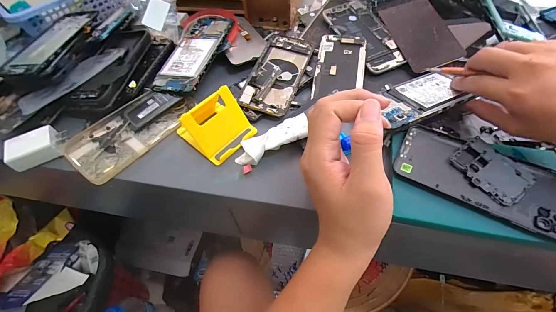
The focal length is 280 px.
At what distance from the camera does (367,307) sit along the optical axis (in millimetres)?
608

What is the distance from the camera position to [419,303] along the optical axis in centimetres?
83.4

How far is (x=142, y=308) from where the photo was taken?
2.298 feet

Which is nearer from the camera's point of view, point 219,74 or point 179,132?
point 179,132

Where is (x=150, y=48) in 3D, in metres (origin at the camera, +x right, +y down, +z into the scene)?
(-0.192, -0.161, 0.415)

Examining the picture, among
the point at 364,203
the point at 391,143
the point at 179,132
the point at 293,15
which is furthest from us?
the point at 293,15

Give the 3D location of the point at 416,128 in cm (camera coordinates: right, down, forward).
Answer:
(15.9, -3.1, 31.7)

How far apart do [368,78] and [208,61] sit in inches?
8.90

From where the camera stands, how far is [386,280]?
0.607m

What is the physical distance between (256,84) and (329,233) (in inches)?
8.95

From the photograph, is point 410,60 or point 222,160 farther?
point 410,60

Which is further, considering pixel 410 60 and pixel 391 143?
pixel 410 60

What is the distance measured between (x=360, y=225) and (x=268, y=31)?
1.250ft

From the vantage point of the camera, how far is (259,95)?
14.46 inches

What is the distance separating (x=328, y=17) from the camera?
1.447ft

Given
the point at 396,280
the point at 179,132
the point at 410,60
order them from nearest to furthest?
1. the point at 179,132
2. the point at 410,60
3. the point at 396,280

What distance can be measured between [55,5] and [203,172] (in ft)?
1.319

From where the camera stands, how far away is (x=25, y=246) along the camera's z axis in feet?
1.960

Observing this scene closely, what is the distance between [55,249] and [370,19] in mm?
827

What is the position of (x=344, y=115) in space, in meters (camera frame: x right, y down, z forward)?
(0.054, -0.033, 0.225)

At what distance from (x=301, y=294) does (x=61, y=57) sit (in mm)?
438

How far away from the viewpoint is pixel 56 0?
1.473ft

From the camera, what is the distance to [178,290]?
0.841 metres
